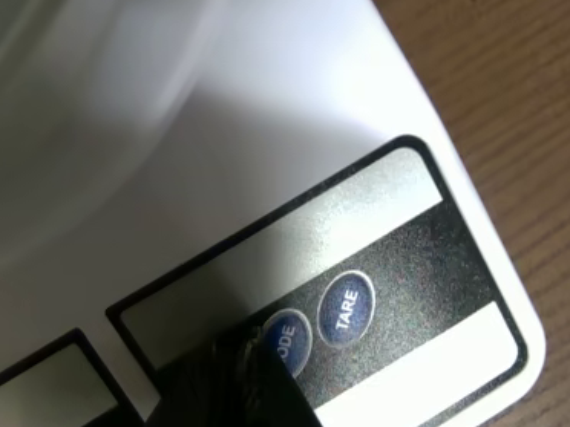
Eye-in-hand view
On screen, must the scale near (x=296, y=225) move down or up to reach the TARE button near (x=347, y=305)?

Down

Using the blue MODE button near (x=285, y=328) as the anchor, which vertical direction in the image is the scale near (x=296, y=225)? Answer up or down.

Up

